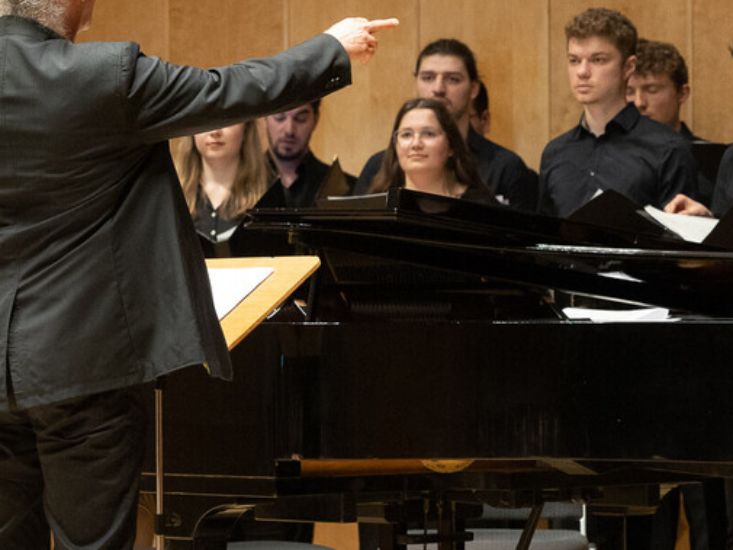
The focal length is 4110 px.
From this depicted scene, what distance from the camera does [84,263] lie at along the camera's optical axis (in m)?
5.58

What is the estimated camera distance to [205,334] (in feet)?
18.4

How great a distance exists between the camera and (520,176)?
10.9 metres

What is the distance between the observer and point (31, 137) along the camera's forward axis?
556cm

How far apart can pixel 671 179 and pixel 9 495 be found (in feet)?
16.2

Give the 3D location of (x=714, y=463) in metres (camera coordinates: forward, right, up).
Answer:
(6.49, 0.55, -0.30)

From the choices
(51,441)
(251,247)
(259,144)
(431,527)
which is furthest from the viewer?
(259,144)

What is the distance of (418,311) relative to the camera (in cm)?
725

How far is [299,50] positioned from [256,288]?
2.99ft

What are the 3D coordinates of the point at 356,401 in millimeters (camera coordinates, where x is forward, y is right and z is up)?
(6585, -16, -202)

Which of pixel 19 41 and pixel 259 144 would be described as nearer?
pixel 19 41

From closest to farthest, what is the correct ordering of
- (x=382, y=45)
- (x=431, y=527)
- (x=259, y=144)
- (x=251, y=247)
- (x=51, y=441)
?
(x=51, y=441) < (x=431, y=527) < (x=251, y=247) < (x=259, y=144) < (x=382, y=45)

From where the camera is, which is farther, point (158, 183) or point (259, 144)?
point (259, 144)

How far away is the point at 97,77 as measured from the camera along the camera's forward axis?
5.50 metres

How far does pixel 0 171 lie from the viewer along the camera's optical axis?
18.4 ft

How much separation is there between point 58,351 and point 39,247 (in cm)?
19

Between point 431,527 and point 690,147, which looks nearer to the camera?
point 431,527

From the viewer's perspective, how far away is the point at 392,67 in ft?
41.2

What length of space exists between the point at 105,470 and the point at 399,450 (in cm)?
107

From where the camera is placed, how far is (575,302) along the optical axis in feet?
27.5

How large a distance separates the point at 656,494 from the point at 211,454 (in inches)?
56.1

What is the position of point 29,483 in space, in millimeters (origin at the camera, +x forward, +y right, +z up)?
(5754, -472, -293)

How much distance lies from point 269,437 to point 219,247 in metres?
2.35
